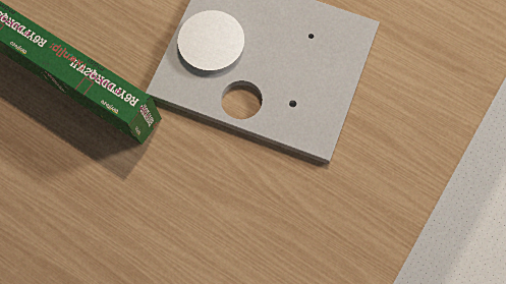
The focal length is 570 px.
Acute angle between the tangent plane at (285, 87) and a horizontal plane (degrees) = 0
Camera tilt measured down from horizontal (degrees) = 73
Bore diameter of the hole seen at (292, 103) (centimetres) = 0.6
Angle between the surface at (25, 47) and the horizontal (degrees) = 0
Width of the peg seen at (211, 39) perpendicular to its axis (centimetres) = 5.0
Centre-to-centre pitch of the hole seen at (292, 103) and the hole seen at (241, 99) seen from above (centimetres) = 3.8
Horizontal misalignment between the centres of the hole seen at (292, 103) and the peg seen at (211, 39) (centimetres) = 7.8
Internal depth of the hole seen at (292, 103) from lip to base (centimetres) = 0.6
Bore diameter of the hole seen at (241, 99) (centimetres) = 3.1
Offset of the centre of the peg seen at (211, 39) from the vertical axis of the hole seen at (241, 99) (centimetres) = 5.1
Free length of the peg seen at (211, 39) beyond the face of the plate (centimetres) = 0.7
